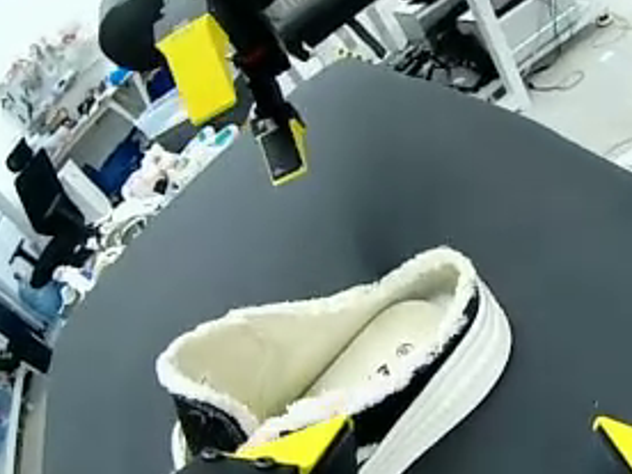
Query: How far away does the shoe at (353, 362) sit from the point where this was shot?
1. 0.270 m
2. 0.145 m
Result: 1
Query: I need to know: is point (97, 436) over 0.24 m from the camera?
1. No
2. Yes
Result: 2
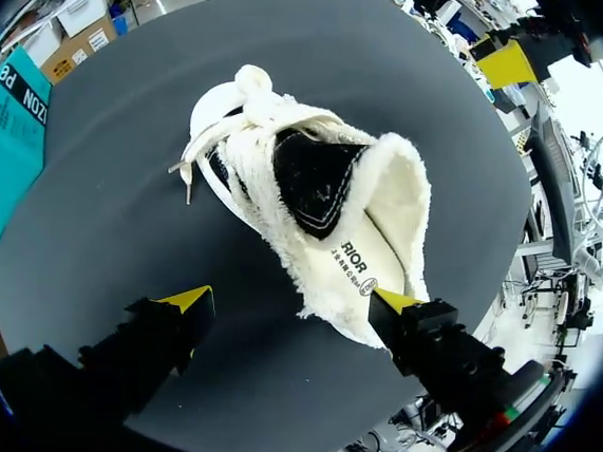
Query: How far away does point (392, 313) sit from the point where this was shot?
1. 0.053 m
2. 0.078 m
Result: 2
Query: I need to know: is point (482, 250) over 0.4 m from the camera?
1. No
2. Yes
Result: 1
